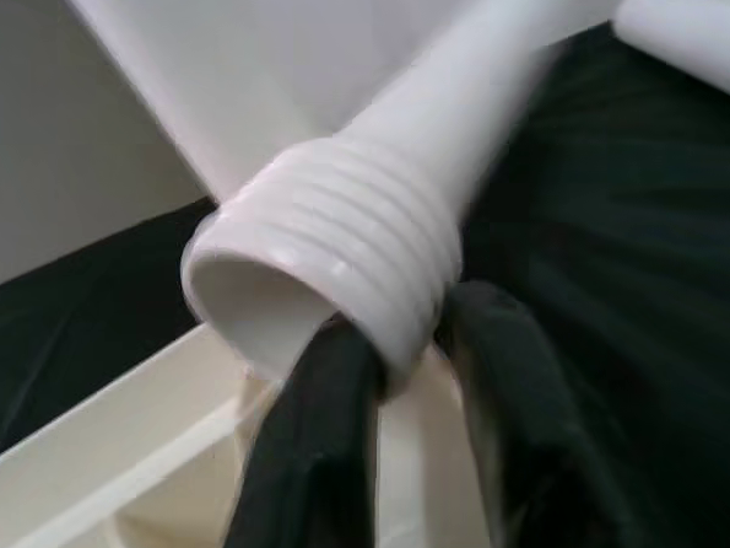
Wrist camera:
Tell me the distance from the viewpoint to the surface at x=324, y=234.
77 mm.
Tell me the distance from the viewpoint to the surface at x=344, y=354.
70 mm.
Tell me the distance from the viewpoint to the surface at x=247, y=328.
100 mm.
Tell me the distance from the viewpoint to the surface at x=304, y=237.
76 mm.
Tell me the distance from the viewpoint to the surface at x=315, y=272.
74 mm.
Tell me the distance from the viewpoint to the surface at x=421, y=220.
86 mm.
